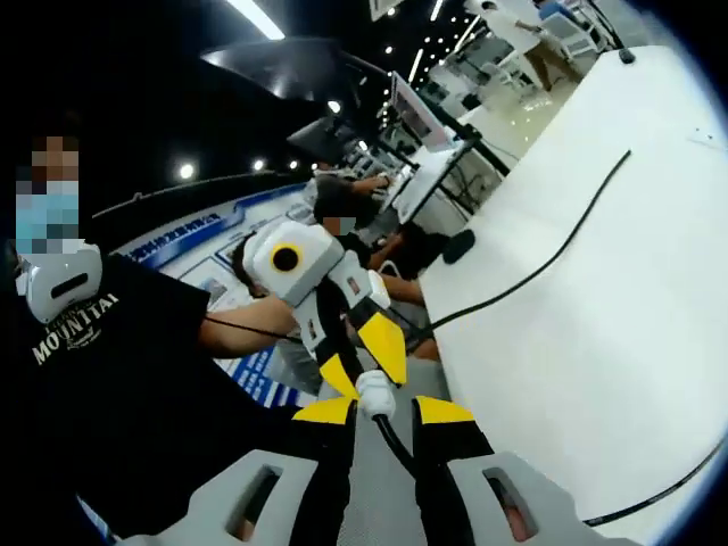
- how far is it point (321, 130) to point (540, 163)
Measure in centimetres. Roughly is fine. Leave out the unit.
= 113
- What is the depth value of point (540, 163) in centimetres? Roughly is fine. Leave out the unit.
= 40
- Which is further off, point (429, 393) or point (373, 321)?
= point (429, 393)
- distance camera point (411, 214)
Measure in centimetres. Roughly is fine. Leave out the unit.
= 56
